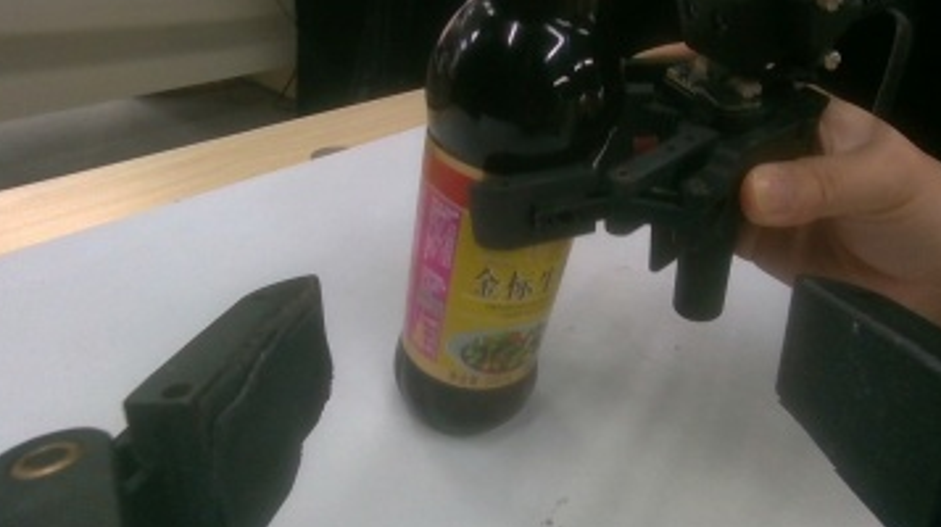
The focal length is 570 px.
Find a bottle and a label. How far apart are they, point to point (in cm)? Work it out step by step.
Bottle: at (523, 83), depth ~ 16.3 cm
Label: at (481, 288), depth ~ 20.3 cm
Gap across the image ~ 6.1 cm
Depth gap = 20.3 - 16.3 = 4.0 cm
Distance = sqrt(gap across the image**2 + depth gap**2) = sqrt(6.1**2 + 4.0**2) = 7.3 cm
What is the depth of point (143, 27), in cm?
136.7
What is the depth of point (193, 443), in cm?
6.1
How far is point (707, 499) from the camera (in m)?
0.254
